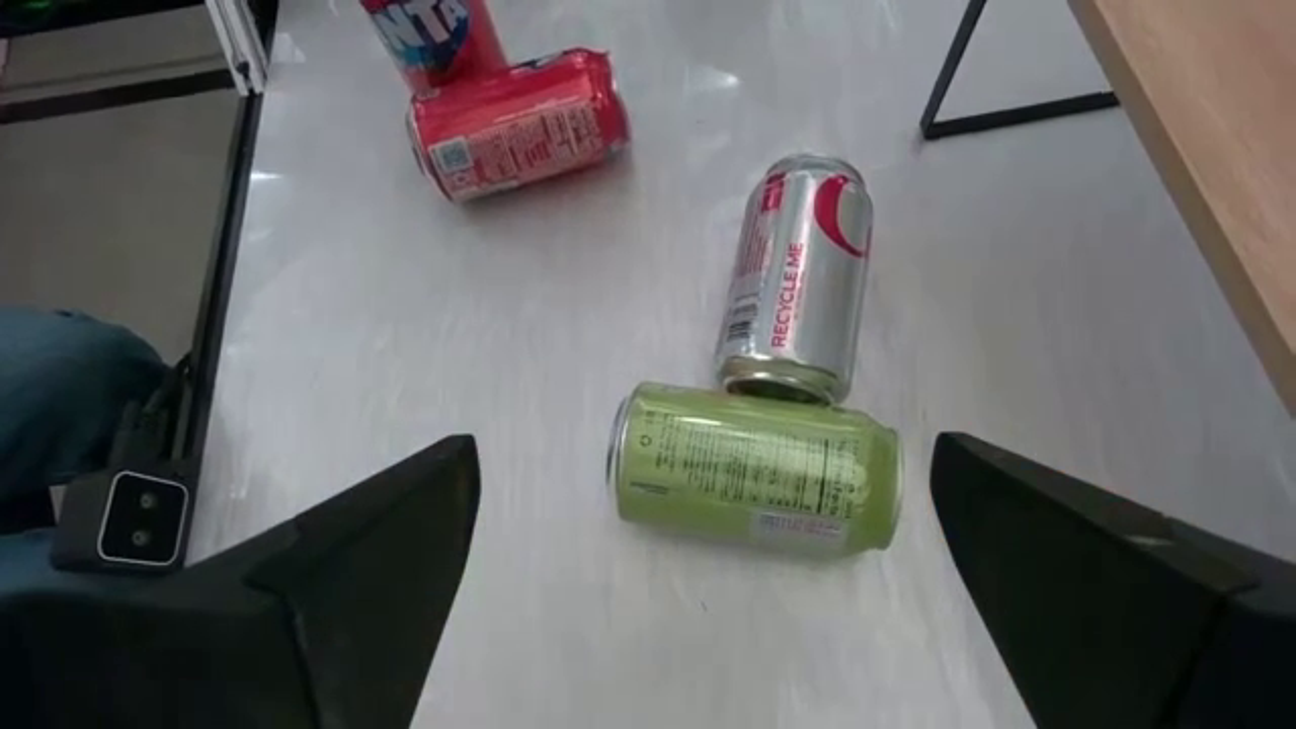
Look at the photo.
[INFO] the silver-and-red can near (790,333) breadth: 6 centimetres
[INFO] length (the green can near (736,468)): 12 centimetres
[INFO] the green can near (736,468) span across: 6 centimetres
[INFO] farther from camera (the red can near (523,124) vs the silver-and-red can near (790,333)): the red can
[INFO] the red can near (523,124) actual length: 11 centimetres
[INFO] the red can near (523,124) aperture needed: 6 centimetres
